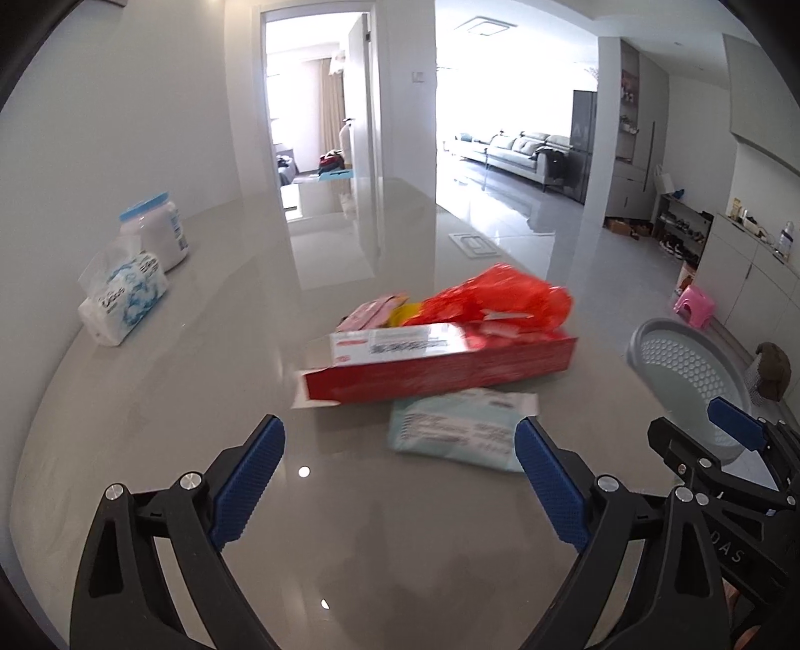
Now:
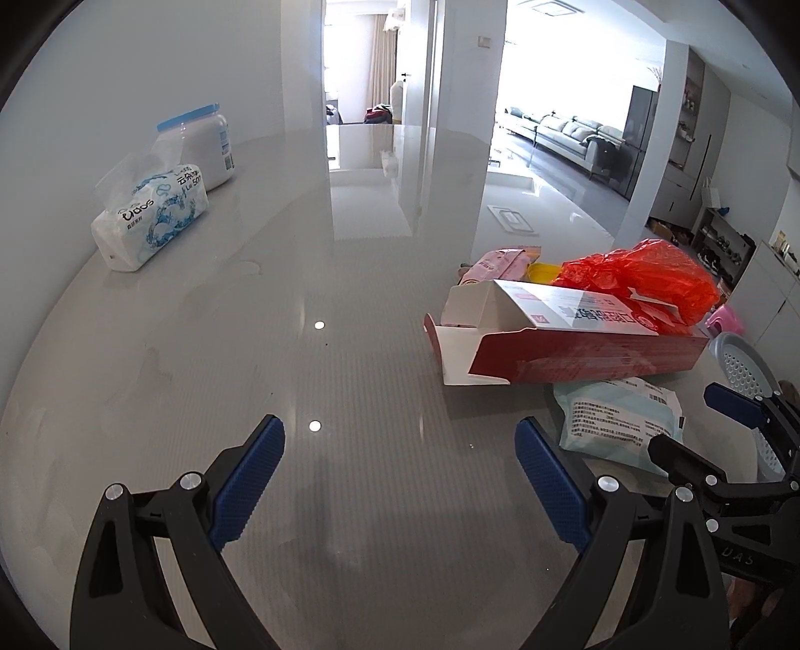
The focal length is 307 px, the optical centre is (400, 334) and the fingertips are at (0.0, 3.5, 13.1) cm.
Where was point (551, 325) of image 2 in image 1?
[349, 362]
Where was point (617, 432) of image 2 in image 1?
[440, 435]
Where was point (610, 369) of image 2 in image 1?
[438, 384]
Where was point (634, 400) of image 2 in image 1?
[467, 408]
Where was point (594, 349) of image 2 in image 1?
[400, 373]
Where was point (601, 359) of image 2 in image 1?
[416, 379]
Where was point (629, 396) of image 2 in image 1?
[462, 405]
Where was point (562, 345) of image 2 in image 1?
[364, 374]
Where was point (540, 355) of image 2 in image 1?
[348, 383]
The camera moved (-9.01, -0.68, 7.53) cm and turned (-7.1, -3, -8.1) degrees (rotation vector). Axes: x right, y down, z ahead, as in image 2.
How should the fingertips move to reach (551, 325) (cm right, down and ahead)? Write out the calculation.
Match in image 1: (349, 362)
Lens distortion: too large to triangulate
Depth by eye ≈ 12.7 cm
Right of the camera ≈ 6.8 cm
Down from the camera ≈ -0.4 cm
Offset = (right, down, depth) - fingertips = (6.8, -0.4, 12.7) - (0.0, 3.5, 13.1) = (6.8, -3.9, -0.4) cm
Between the fingers? no
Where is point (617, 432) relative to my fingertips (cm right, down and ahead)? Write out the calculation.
Match in image 1: (440, 435)
Lens distortion: too large to triangulate
Depth by eye ≈ 13.4 cm
Right of the camera ≈ 12.2 cm
Down from the camera ≈ 5.5 cm
Offset = (right, down, depth) - fingertips = (12.2, 5.5, 13.4) - (0.0, 3.5, 13.1) = (12.2, 2.0, 0.3) cm
Between the fingers? no
